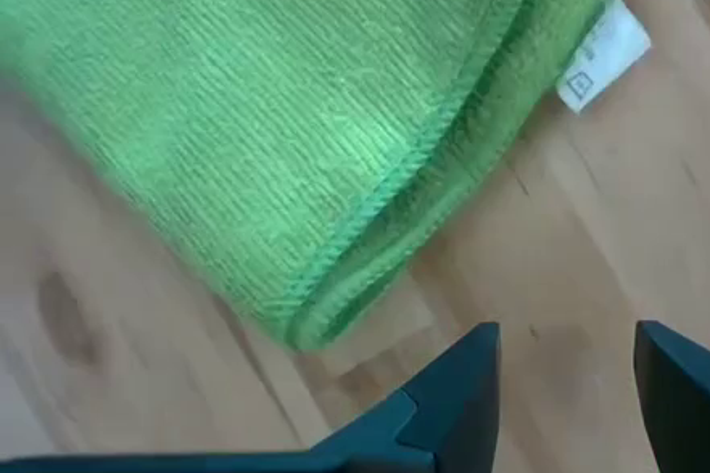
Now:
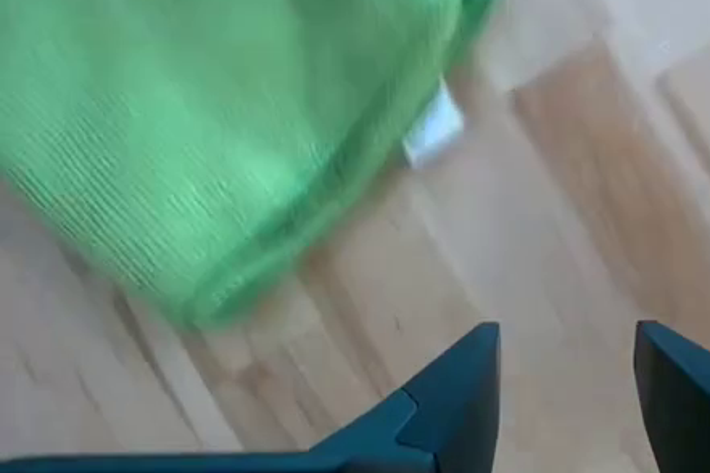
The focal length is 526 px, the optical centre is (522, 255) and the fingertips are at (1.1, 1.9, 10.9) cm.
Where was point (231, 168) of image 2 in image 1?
[331, 141]
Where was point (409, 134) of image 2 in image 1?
[569, 70]
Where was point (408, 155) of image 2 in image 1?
[565, 98]
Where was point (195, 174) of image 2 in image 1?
[290, 152]
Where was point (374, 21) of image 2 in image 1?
out of view
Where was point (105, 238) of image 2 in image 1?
[197, 235]
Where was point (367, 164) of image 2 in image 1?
[506, 121]
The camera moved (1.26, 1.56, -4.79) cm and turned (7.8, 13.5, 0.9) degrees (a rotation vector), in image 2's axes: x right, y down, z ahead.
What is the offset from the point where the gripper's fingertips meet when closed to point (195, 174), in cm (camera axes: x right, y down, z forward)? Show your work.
Same point in image 1: (290, 152)
Lens distortion: small
Corrected for the turn = (290, 152) rotated by (-7.8, -13.5, -0.9) degrees = (126, 221)
Shift in x = 126 - 195 = -69 px
Pixels from centre = 126 - 522 = -396 px
Depth = (focal length * move right - pixels from centre * move ahead) / shift = (526 * 1.26 - (-396) * (-4.79)) / (-69) = (662.76 - 1896.84) / (-69) = -1234.08 / (-69) = 17.9 cm
Right of the camera = (x - centre x) * depth / focal length = (195 - 522) * 17.9 / 526 = -11.1 cm
Down from the camera = (y - centre y) * depth / focal length = (174 - 255) * 17.9 / 526 = -2.8 cm
Offset = (right, down, depth) - fingertips = (-11.1, -2.8, 17.9) - (1.1, 1.9, 10.9) = (-12.2, -4.7, 7.0) cm
Would the fingertips close on that exact spot? no
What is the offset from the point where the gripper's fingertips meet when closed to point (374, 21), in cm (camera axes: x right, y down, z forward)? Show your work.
Same point in image 1: out of view, so can't triangulate
Depth: about 16.8 cm
Right of the camera = (x - centre x) * depth / focal length = (374 - 522) * 16.8 / 526 = -4.7 cm
Down from the camera = (y - centre y) * depth / focal length = (21 - 255) * 16.8 / 526 = -7.5 cm
Offset = (right, down, depth) - fingertips = (-4.7, -7.5, 16.8) - (1.1, 1.9, 10.9) = (-5.8, -9.4, 5.9) cm
Would the fingertips close on that exact spot? no
